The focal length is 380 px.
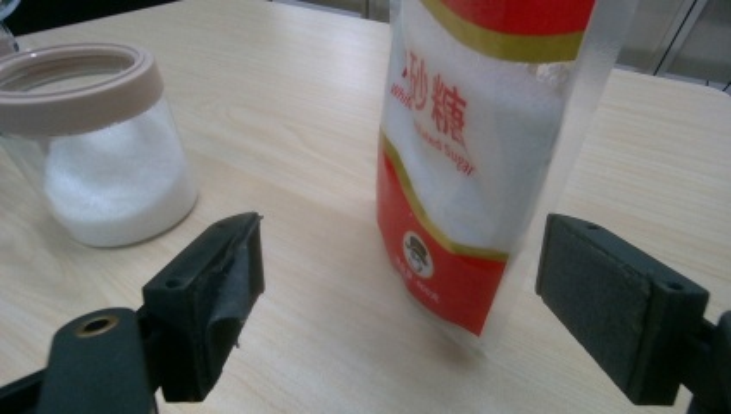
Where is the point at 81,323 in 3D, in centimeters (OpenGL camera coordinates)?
(-4.6, -1.9, -6.1)

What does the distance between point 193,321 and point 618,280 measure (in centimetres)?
7.8

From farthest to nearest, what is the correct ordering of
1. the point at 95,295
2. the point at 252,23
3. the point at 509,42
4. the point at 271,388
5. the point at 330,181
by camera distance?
1. the point at 252,23
2. the point at 330,181
3. the point at 95,295
4. the point at 271,388
5. the point at 509,42

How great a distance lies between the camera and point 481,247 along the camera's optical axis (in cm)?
13.2

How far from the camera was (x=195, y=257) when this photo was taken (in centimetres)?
7.3

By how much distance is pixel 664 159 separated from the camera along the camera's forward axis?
0.30 m

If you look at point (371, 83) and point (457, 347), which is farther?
point (371, 83)

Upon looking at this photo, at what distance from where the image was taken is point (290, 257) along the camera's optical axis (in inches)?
8.50

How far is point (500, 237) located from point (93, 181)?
0.20 m

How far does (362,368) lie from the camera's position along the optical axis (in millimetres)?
166

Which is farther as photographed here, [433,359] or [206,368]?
[433,359]

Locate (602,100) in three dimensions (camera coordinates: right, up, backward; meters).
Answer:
(0.239, 0.106, -0.374)

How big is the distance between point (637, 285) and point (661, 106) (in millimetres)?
402

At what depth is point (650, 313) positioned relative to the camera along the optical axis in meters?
0.07

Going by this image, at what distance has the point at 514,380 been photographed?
16.2 cm

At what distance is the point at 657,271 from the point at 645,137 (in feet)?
1.07

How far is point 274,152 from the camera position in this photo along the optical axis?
0.30 meters

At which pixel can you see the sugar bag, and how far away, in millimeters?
(483,147), 113 millimeters
